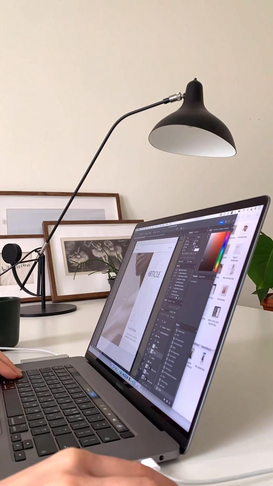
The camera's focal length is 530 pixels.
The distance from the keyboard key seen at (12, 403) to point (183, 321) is 0.240 m.
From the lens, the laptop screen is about 0.651 m away.
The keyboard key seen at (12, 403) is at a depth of 0.658 m.
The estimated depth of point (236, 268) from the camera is 0.590 m.
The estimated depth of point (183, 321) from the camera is 0.624 m.
